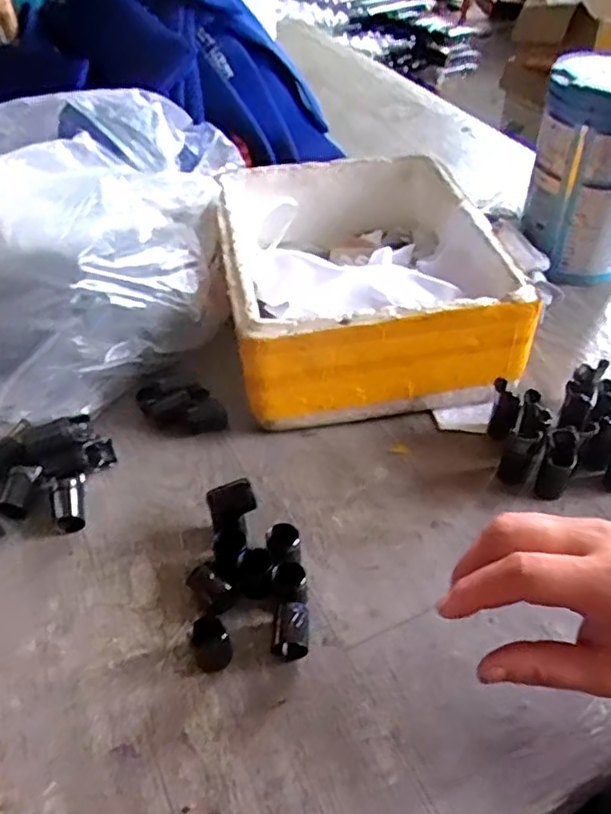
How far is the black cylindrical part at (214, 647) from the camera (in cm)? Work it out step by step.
Endpoints: (210, 614), (210, 674)
Real size ≈ 3.6 cm
Size in the image = 674 - 614 = 60 px
Focal length ≈ 640 px
Distance from the camera = focal length * real size / size in the image = 640 * 3.6 / 60 = 38.4 cm
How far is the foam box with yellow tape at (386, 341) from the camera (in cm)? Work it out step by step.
Endpoints: (227, 297), (540, 297)
Real size ≈ 28.8 cm
Size in the image = 540 - 227 = 313 px
Distance from the camera = focal length * real size / size in the image = 640 * 28.8 / 313 = 58.9 cm
